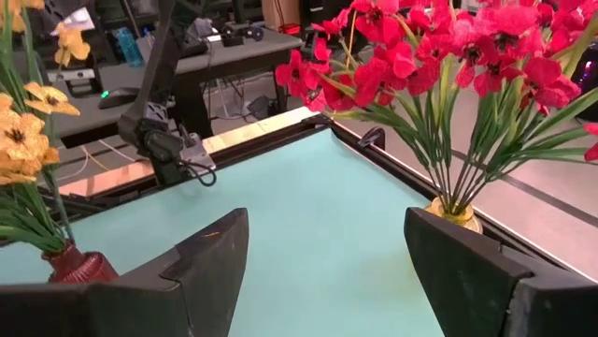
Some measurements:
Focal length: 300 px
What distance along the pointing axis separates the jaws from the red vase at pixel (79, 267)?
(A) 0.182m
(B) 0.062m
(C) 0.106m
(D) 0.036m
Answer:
A
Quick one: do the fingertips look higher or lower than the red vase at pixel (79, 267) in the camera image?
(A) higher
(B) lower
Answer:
A
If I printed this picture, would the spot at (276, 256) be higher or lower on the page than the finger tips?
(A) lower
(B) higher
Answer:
A
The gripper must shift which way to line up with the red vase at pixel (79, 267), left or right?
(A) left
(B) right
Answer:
A
